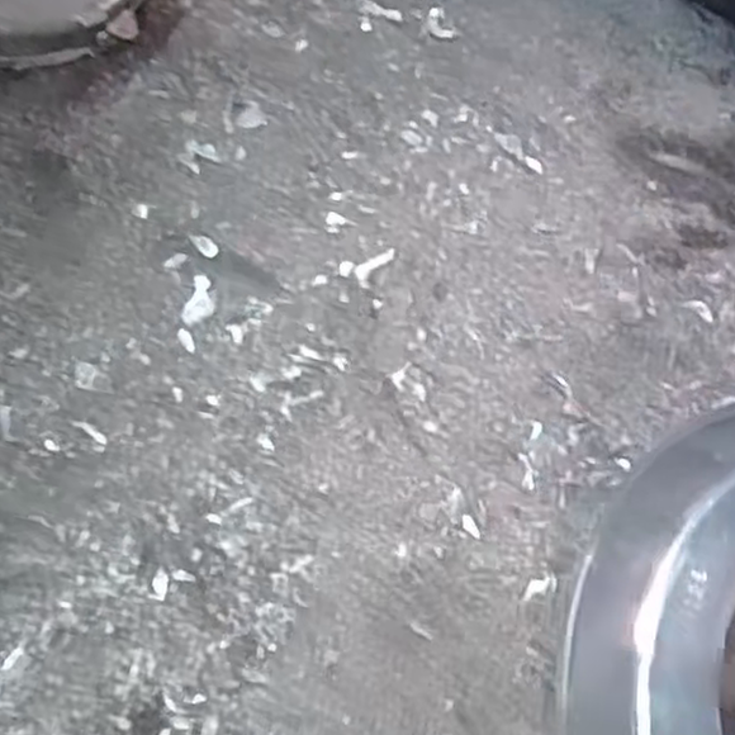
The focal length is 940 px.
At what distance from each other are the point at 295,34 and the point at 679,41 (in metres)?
0.183

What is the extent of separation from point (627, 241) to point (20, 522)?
0.250 meters

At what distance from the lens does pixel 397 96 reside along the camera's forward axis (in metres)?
0.416

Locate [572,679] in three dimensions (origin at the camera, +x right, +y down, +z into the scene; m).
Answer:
(0.061, 0.090, 0.286)

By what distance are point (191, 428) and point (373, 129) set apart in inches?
6.14

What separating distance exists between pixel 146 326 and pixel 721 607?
0.747 ft

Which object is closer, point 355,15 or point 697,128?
point 697,128

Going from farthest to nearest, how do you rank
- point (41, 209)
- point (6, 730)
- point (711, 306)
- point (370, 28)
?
1. point (370, 28)
2. point (41, 209)
3. point (711, 306)
4. point (6, 730)

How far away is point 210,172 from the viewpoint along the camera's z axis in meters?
0.404

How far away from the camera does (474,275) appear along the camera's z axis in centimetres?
37.1

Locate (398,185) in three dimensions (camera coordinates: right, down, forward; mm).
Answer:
(14, -79, 394)

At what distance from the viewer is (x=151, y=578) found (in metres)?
0.327

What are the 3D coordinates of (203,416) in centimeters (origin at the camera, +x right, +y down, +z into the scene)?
(-6.0, 1.6, 35.2)

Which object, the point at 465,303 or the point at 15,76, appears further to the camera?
the point at 15,76

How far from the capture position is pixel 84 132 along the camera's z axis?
0.417 meters

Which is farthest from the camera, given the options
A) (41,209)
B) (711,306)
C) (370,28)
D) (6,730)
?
(370,28)

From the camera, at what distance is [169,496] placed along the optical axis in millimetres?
339

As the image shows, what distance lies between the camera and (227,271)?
380 millimetres

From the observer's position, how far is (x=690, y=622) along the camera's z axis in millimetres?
279

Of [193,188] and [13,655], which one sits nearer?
[13,655]

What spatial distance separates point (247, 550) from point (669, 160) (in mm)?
236

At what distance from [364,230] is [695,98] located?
6.45 inches

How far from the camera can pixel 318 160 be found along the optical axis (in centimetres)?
40.1
